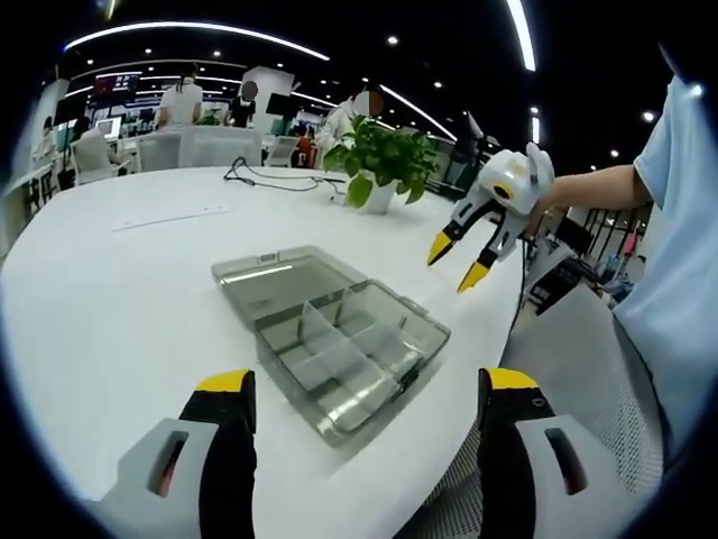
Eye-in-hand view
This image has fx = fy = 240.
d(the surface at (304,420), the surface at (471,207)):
303 mm.
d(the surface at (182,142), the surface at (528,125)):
5114 mm.
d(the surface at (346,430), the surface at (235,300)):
160 mm.
